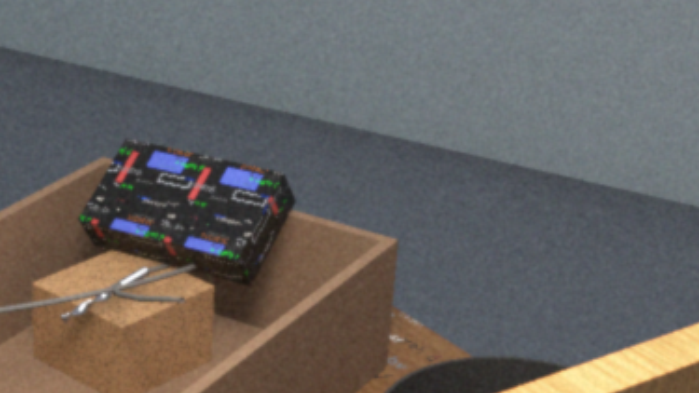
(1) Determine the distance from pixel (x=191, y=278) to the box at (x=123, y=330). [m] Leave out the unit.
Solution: 0.10
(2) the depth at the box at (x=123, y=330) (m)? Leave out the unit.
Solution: 1.33
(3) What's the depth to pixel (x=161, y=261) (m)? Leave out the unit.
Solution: 1.41
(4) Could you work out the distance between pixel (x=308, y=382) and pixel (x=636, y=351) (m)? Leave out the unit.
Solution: 0.70
